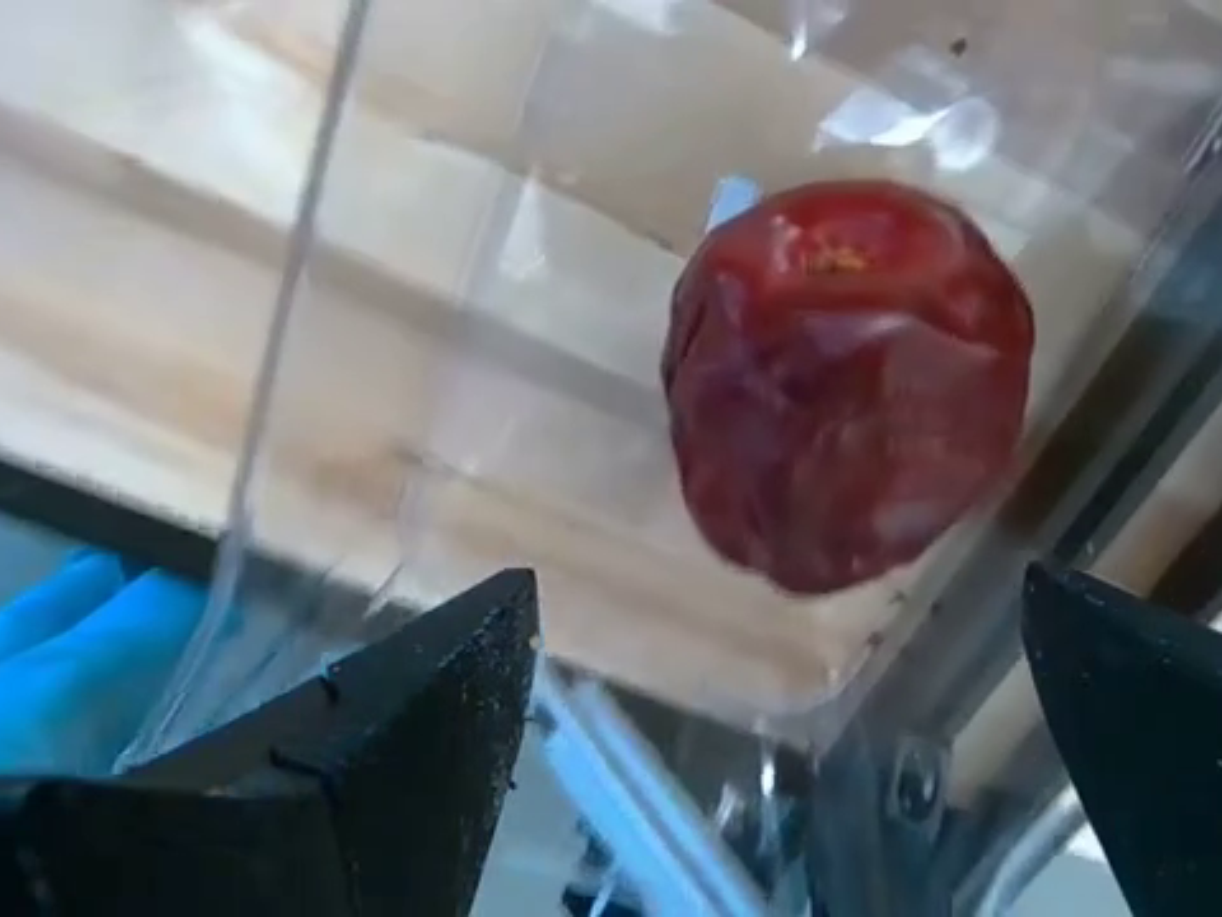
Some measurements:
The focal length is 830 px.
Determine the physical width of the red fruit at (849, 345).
7.0cm.
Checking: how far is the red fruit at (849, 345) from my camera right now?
14.2cm.
